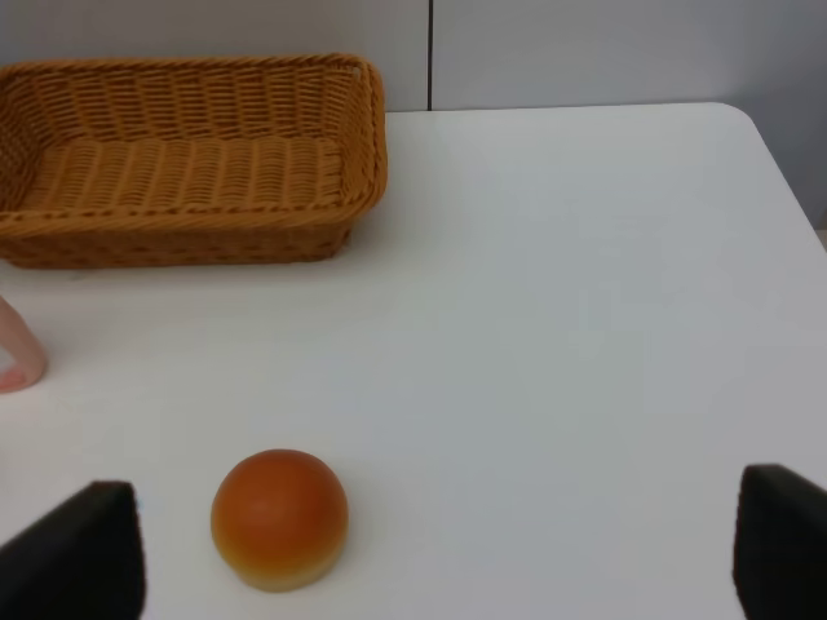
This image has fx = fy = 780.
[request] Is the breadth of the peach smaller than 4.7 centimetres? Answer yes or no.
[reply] no
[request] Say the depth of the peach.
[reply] approx. 36.5 centimetres
